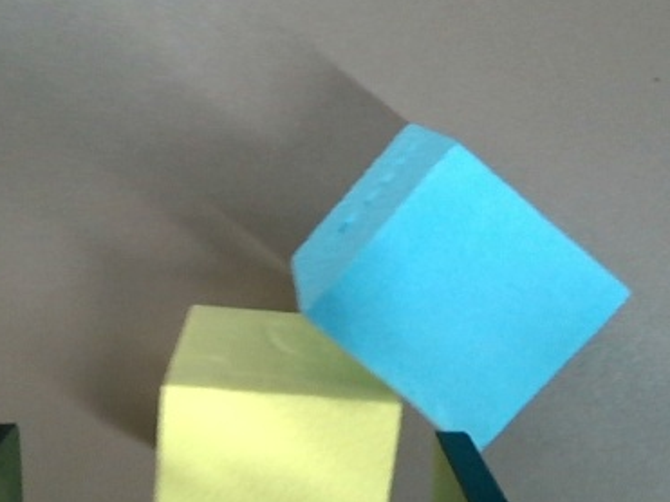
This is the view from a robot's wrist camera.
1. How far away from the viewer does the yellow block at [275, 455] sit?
182 mm
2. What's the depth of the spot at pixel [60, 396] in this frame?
239 mm
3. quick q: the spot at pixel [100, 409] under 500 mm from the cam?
yes
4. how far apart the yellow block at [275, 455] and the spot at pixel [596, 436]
137 mm
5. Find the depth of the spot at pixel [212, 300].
237 mm
